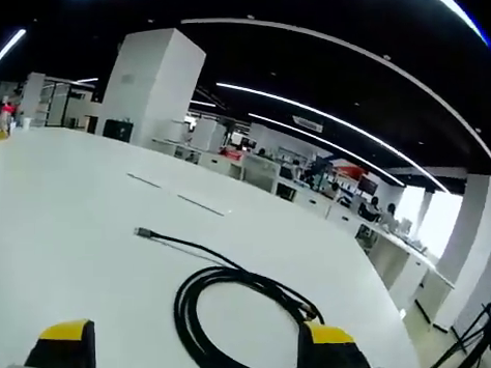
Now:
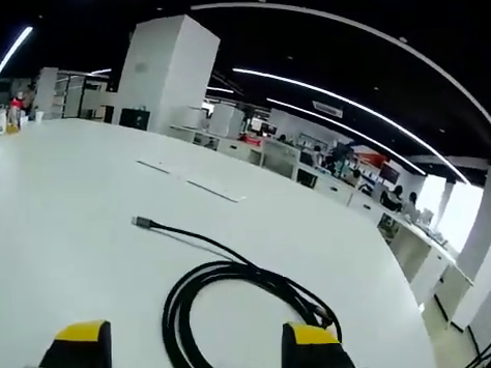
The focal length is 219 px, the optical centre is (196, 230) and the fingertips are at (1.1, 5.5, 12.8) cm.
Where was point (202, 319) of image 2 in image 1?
[208, 314]
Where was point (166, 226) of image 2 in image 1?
[164, 236]
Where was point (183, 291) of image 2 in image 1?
[189, 291]
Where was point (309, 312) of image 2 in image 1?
[294, 308]
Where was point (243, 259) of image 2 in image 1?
[234, 264]
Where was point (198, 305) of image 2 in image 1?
[202, 303]
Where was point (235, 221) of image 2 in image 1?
[223, 232]
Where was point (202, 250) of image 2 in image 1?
[197, 257]
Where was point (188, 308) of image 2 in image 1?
[194, 305]
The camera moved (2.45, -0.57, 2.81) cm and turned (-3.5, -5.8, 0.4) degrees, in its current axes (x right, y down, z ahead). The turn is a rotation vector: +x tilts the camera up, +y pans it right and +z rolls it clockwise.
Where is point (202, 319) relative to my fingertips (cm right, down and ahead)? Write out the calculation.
In image 1: (208, 314)
Lens distortion: small
Without the rotation = (208, 314) rotated by (3.5, 5.8, -0.4) degrees = (230, 300)
Shift in x = 230 - 202 = 28 px
Pixels from centre = 230 - 196 = 34 px
Depth = (focal length * move right - pixels from centre * move ahead) / shift = (219 * 2.45 - 34 * 2.81) / 28 = (536.55 - 95.54) / 28 = 441.01 / 28 = 15.8 cm
Right of the camera ≈ 0.5 cm
Down from the camera ≈ 6.8 cm
From the fingertips = (right, down, depth) - fingertips = (0.5, 6.8, 15.8) - (1.1, 5.5, 12.8) = (-0.6, 1.3, 3.0) cm
Would the fingertips close on that exact spot? no
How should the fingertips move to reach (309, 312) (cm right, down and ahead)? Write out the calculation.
In image 1: (294, 308)
Lens distortion: too large to triangulate
Estimated depth ≈ 18.7 cm
Right of the camera ≈ 11.3 cm
Down from the camera ≈ 8.2 cm
From the fingertips = (right, down, depth) - fingertips = (11.3, 8.2, 18.7) - (1.1, 5.5, 12.8) = (10.2, 2.7, 5.9) cm
Would the fingertips close on that exact spot? no
